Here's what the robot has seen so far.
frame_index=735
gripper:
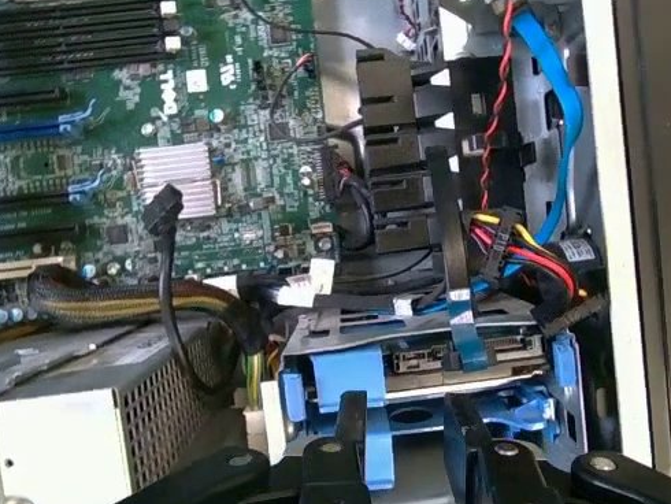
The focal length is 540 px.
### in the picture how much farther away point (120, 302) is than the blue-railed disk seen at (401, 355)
5.4 cm.

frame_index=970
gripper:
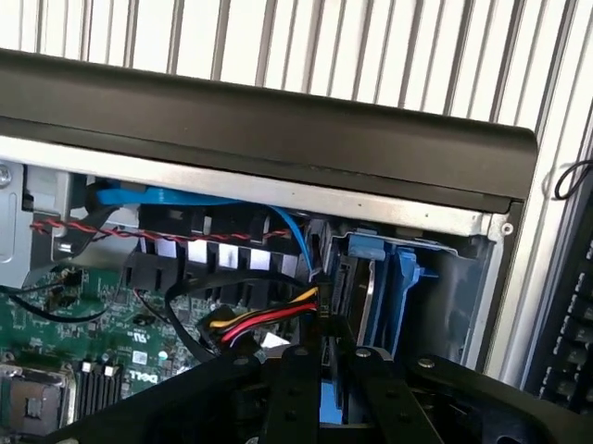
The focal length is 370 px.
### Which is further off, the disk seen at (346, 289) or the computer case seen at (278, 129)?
The disk.

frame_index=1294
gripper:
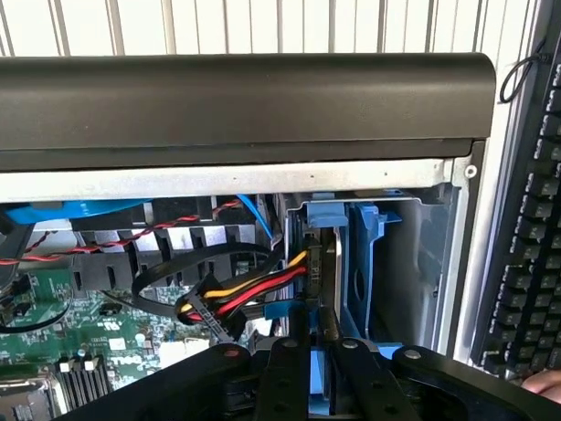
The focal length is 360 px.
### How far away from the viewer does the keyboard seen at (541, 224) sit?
29.7 cm.

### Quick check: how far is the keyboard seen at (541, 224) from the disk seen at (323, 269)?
23.8 cm.

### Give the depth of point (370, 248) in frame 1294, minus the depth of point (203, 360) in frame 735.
-12.0 cm.

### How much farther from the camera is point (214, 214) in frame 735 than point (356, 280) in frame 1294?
12.1 cm.

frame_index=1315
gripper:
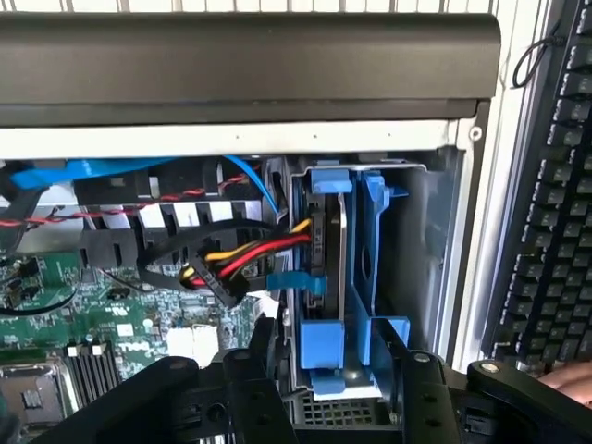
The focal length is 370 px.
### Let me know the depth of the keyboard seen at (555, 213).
30.0 cm.

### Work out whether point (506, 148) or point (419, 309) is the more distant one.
Point (506, 148).

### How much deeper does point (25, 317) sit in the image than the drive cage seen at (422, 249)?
12.1 cm.

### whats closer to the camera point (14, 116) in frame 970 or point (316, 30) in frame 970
Point (14, 116) in frame 970.

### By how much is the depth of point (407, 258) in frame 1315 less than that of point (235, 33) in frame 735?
12.7 cm.

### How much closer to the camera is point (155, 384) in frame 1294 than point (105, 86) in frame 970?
6.9 cm.

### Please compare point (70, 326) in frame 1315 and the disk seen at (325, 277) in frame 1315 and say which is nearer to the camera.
The disk seen at (325, 277) in frame 1315.

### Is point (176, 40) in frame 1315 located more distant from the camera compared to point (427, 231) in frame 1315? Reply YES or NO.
NO.

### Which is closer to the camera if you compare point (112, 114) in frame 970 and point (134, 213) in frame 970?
Point (112, 114) in frame 970.

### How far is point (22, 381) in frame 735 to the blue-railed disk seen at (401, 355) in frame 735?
15.3 cm.

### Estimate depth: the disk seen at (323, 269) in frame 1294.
16.8 cm.

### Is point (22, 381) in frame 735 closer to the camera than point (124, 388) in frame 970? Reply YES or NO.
YES.

